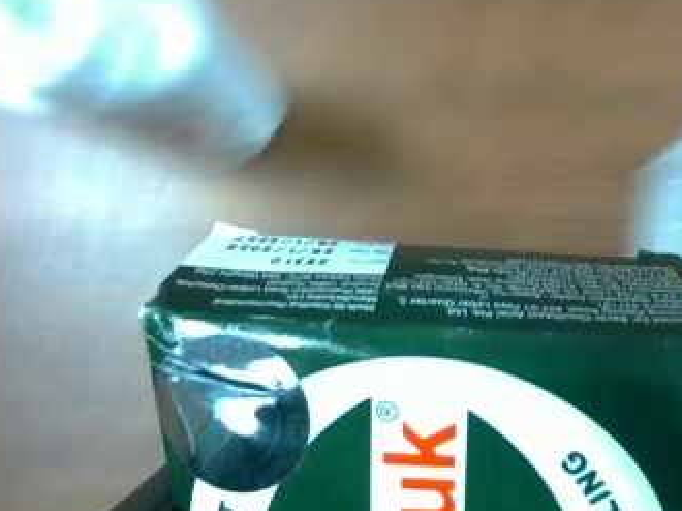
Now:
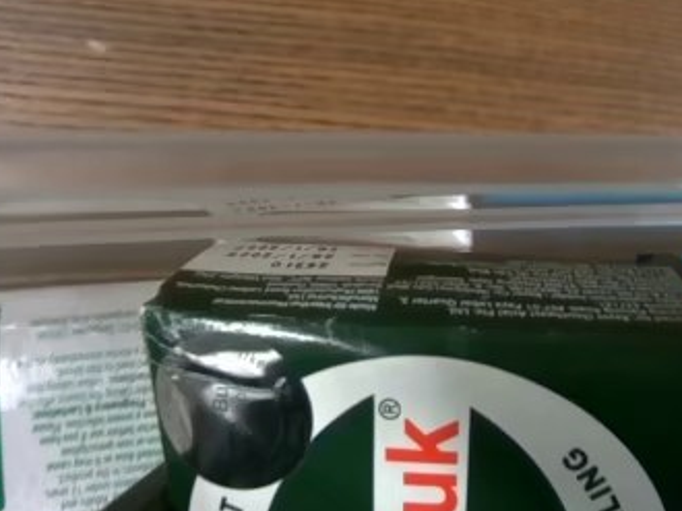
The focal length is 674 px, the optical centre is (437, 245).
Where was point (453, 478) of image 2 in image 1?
moved
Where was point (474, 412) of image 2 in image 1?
moved
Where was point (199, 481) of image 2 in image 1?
on the gripper
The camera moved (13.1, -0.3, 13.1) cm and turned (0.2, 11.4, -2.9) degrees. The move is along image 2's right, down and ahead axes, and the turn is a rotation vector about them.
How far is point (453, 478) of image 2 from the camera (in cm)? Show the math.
Same point in image 1: it moved, so can't triangulate
Depth ≈ 7.0 cm
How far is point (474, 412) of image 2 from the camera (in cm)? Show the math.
Same point in image 1: it moved, so can't triangulate
Depth ≈ 6.8 cm
